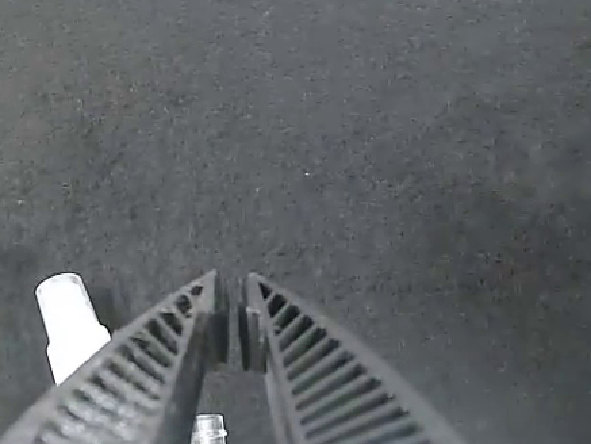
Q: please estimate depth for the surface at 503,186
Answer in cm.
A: About 22.5 cm.
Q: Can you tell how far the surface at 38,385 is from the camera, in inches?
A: About 9.1 in.
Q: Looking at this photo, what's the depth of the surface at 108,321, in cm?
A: About 23.5 cm.
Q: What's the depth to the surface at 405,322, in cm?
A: About 21.4 cm.
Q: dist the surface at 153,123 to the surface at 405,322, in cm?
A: About 13.7 cm.
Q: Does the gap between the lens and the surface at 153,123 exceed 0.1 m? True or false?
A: True.
